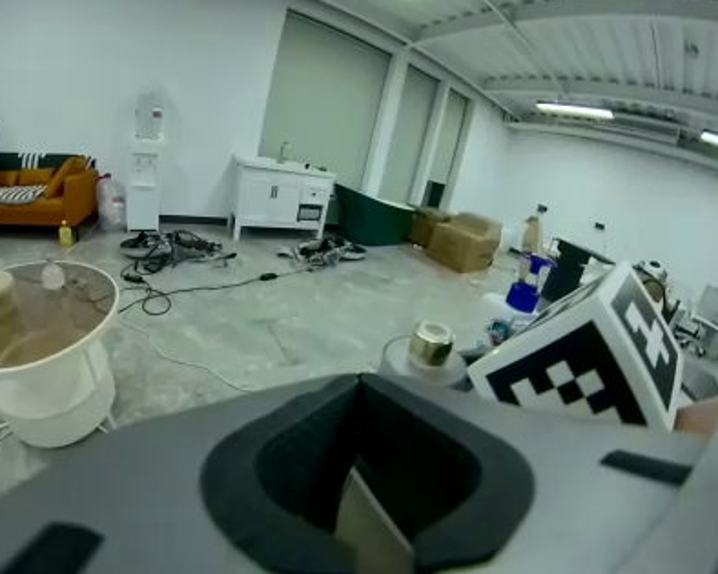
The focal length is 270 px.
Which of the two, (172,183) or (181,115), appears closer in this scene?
(181,115)

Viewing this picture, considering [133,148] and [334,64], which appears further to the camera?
[334,64]

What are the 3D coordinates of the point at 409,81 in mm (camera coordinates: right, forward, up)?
(685, 2989, 2702)

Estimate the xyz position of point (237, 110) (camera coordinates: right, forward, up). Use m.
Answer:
(-1.155, 2.124, 1.637)

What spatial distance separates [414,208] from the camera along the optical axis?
3523 mm

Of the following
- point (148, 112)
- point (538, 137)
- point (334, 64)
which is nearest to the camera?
point (148, 112)

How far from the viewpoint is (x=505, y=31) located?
189.8cm

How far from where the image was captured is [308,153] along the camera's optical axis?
9.127ft

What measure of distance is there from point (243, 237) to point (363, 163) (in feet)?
5.89

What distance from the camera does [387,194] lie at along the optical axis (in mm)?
3704

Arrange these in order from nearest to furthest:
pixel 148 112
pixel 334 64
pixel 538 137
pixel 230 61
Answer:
1. pixel 148 112
2. pixel 230 61
3. pixel 334 64
4. pixel 538 137

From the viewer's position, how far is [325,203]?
269.0 cm

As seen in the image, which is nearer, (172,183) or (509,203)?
(172,183)

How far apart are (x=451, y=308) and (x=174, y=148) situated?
109.90 inches

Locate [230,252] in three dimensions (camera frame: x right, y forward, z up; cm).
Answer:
(-103.0, 207.0, 25.9)

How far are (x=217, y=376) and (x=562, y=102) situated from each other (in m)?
4.60

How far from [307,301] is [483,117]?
4.37 metres

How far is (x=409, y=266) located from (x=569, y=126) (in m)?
3.79

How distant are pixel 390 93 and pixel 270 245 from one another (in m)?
2.35

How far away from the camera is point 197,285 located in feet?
5.12

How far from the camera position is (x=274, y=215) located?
2.46m

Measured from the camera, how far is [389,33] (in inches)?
95.91

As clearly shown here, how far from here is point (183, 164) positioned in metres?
2.11
